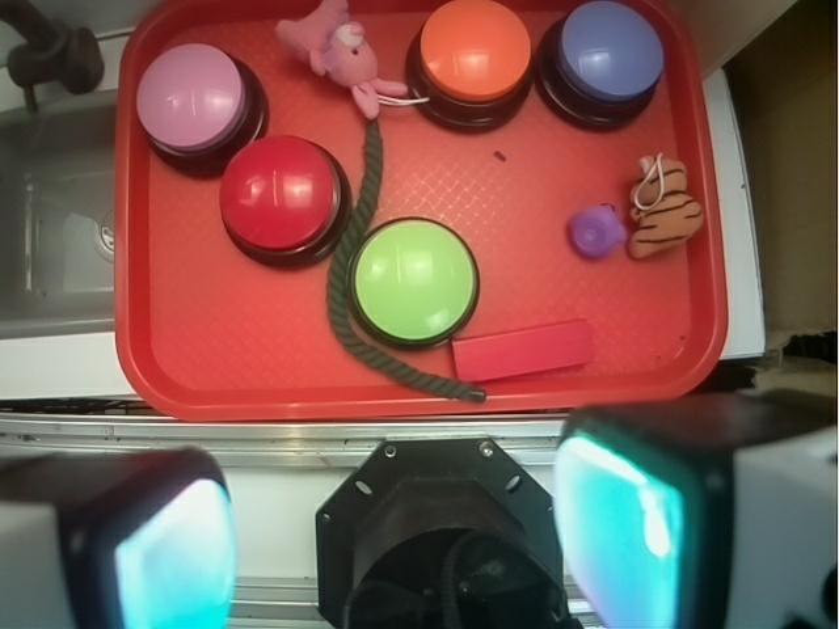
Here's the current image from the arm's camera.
Seen from the camera, the orange striped plush toy lies at a depth of 263 mm.
Measured across, the orange striped plush toy comes to 40 mm.
From the lens, the purple button @ (190, 92) is about 256 mm away.
